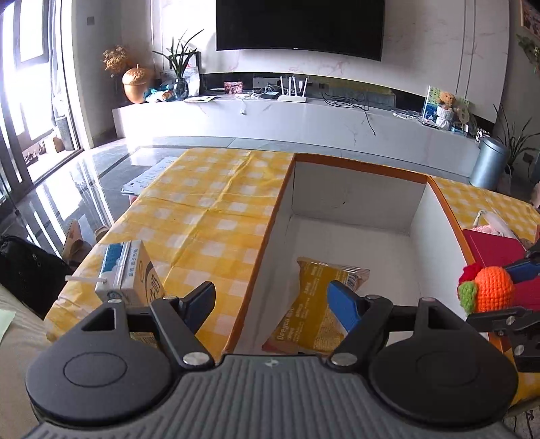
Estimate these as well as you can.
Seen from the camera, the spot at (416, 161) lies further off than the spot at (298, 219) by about 119.1 centimeters.
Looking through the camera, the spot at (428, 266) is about 28.1 centimeters away.
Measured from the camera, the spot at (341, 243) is 36.9 centimeters away.
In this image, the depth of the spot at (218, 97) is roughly 170.9 centimeters.
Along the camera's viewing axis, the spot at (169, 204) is 44.5 centimeters out.
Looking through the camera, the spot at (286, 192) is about 32.6 centimeters away.
